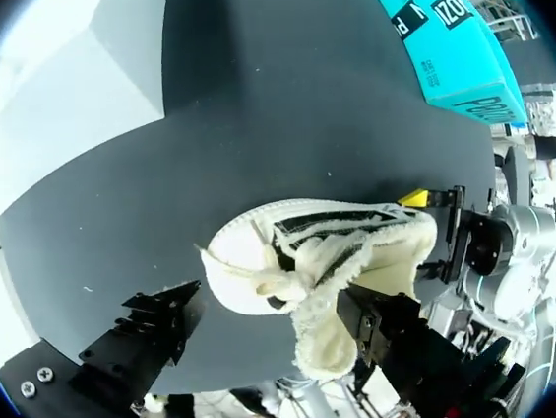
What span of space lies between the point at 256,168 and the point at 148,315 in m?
0.160

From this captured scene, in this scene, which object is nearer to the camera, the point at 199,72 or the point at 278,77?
the point at 199,72

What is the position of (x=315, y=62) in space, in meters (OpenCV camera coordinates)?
(0.046, -0.173, 0.200)

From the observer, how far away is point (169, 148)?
0.564 ft

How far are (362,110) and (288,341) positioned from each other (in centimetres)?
30.6

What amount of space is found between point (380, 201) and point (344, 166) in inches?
2.74

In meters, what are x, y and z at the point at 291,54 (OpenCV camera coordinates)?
(0.018, -0.177, 0.192)

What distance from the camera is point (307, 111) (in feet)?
0.670

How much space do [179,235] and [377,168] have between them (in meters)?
0.237

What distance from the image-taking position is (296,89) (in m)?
0.198

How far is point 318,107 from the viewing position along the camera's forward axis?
207 mm

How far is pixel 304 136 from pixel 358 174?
7.9 centimetres

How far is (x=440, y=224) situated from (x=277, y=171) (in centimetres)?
31.2

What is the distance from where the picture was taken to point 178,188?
0.586ft

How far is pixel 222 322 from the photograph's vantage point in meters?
0.204

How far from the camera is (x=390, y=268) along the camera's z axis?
19.7cm

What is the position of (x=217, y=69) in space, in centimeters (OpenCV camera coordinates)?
(-6.0, -14.5, 17.4)

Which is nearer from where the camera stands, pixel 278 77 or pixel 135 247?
pixel 135 247

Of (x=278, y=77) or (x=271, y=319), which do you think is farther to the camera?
(x=271, y=319)

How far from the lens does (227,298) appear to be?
19.4 cm

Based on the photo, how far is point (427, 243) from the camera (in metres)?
0.195
